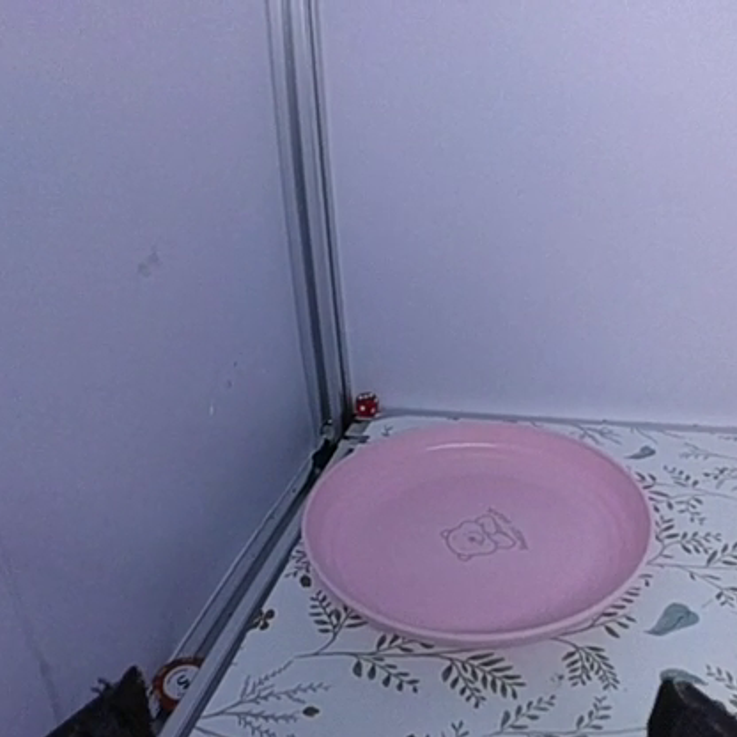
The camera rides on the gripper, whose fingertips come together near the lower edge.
### so is the pink plate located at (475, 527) left of the tool tip or what
No

### How far in front of the tool tip does the pink plate sit along the gripper's axis, ignoring sideways offset (mm)?
229 mm

